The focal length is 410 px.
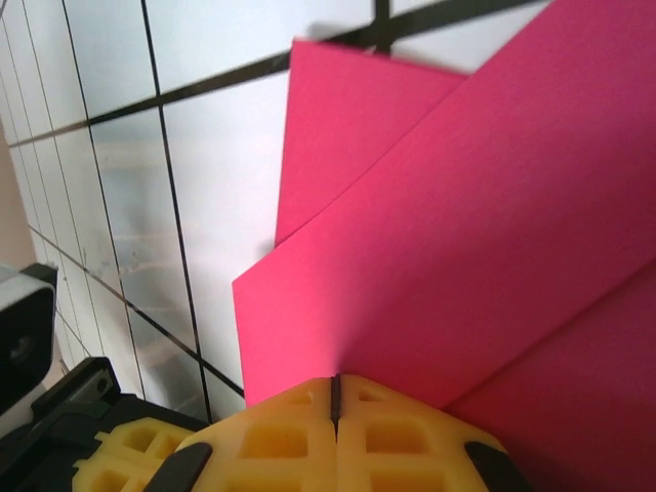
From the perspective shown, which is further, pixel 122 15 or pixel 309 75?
pixel 122 15

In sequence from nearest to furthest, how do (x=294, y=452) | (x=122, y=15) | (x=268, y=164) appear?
(x=294, y=452)
(x=268, y=164)
(x=122, y=15)

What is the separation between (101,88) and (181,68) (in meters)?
0.085

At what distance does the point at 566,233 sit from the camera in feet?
0.169

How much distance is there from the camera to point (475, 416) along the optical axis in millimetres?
69

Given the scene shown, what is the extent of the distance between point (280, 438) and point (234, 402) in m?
0.086

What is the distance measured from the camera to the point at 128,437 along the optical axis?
0.145 meters

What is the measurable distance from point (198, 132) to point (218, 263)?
42 mm

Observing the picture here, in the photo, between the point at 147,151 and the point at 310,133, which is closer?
the point at 310,133

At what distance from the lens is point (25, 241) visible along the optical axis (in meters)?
0.543

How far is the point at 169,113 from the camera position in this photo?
13.5 cm

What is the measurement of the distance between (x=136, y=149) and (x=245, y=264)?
0.278ft

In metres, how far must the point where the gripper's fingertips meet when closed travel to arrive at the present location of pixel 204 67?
0.094

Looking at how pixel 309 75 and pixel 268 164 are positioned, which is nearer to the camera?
pixel 309 75

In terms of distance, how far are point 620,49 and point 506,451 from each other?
5.9cm

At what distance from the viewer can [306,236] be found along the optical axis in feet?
0.300

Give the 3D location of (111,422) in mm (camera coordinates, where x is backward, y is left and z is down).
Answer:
(-149, 80, 64)

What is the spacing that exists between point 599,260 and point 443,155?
2.5 cm

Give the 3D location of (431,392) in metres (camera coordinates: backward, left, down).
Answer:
(-0.074, -0.019, 0.026)

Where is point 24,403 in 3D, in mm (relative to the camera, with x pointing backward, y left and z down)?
(-154, 116, 59)

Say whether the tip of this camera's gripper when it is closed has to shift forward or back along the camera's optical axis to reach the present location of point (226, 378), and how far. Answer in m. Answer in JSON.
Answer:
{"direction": "forward", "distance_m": 0.057}

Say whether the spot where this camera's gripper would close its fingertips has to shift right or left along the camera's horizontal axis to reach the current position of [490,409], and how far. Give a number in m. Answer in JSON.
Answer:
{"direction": "right", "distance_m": 0.025}

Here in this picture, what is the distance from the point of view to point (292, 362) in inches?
4.24

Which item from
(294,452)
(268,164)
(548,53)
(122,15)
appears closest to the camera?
(548,53)

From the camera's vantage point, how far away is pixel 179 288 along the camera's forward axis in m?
0.165

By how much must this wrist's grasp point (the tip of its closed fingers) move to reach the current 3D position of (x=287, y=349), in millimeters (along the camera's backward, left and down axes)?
(-15, 13, -8)

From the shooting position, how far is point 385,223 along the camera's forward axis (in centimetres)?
7.2
